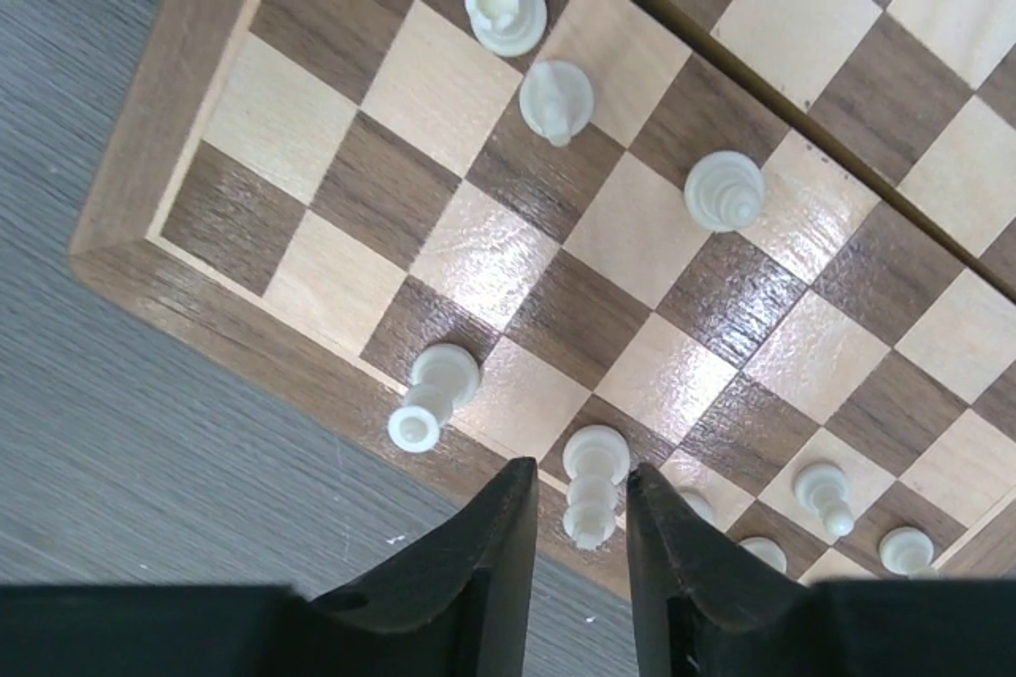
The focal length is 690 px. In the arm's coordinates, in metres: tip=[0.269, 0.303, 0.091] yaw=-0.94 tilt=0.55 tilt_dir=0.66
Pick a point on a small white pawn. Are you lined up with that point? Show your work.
Small white pawn: pixel (447, 376)
Going straight down, the gripper lands at: (582, 393)
Offset right in the picture: about -0.037 m
Offset up in the picture: about 0.009 m
Picture right, in the arm's axes = (cos(yaw), sin(yaw)) = (cos(-0.94), sin(-0.94)) = (0.590, -0.808)
Picture up, in the arm's axes = (-sin(yaw), cos(yaw)) = (0.808, 0.590)
Move = offset right * picture right + offset up * picture up = -0.037 * (0.590, -0.808) + 0.009 * (0.808, 0.590) = (-0.015, 0.035) m
New position = tip + move = (0.269, 0.303) + (-0.015, 0.035) = (0.254, 0.338) m
Distance to move = sqrt((-0.015)^2 + 0.035^2) = 0.038 m
Lined up (within 0.02 m)? 0.038 >= 0.02, so no
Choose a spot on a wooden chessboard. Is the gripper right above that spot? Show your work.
Wooden chessboard: pixel (339, 221)
Going straight down, the gripper lands at: (582, 393)
Offset right in the picture: about -0.064 m
Offset up in the picture: about 0.049 m
Picture right, in the arm's axes = (cos(yaw), sin(yaw)) = (cos(-0.94), sin(-0.94)) = (0.590, -0.808)
Picture up, in the arm's axes = (-sin(yaw), cos(yaw)) = (0.808, 0.590)
Move = offset right * picture right + offset up * picture up = -0.064 * (0.590, -0.808) + 0.049 * (0.808, 0.590) = (0.002, 0.081) m
New position = tip + move = (0.269, 0.303) + (0.002, 0.081) = (0.271, 0.384) m
Distance to move = sqrt(0.002^2 + 0.081^2) = 0.081 m
Lined up (within 0.02 m)? 0.081 >= 0.02, so no
